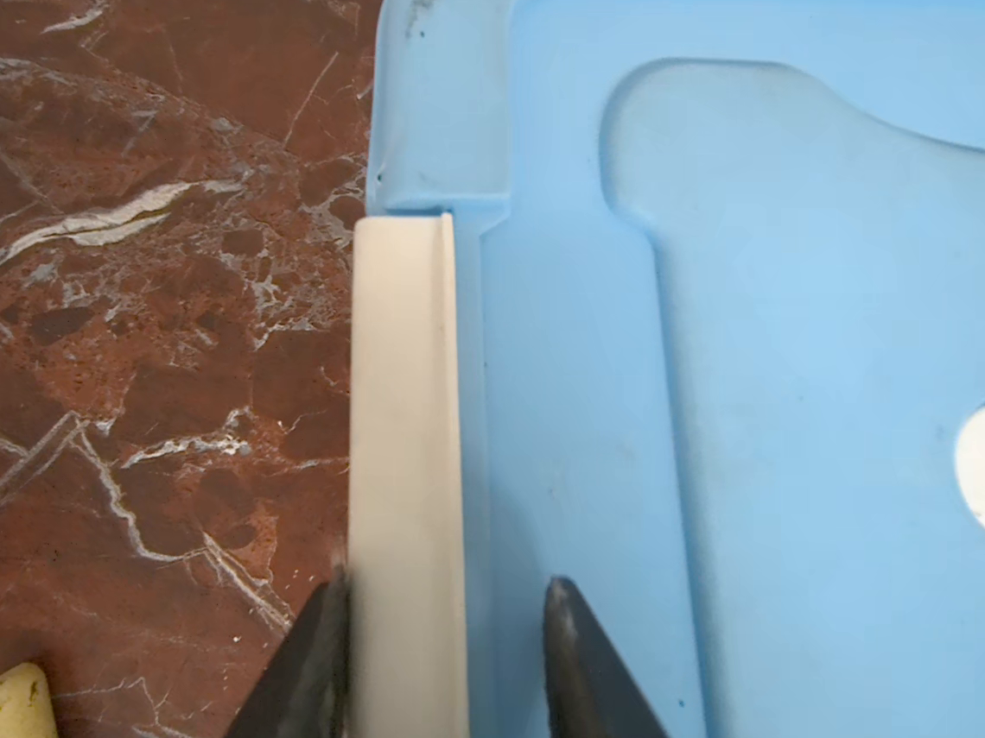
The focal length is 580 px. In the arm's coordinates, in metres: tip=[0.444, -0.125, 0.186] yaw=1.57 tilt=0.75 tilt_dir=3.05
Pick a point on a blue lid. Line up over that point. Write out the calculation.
Blue lid: at (849, 168)
Spot straight below the gripper: (441, 619)
Error right in the picture ≈ 0.092 m
Error up in the picture ≈ 0.082 m
Picture right, in the arm's axes = (cos(yaw), sin(yaw)) = (cos(1.57), sin(1.57)) = (0.001, 1.000)
Picture up, in the arm's axes = (-sin(yaw), cos(yaw)) = (-1.000, 0.001)
Move = error right · picture right + error up · picture up = 0.092 · (0.001, 1.000) + 0.082 · (-1.000, 0.001) = (-0.082, 0.092) m
New position = tip + move = (0.444, -0.125) + (-0.082, 0.092) = (0.362, -0.033) m
Length of the move = √((-0.082)² + 0.092²) = 0.123 m
Lined up before moving (within 0.02 m)? 0.123 ≥ 0.02, so no
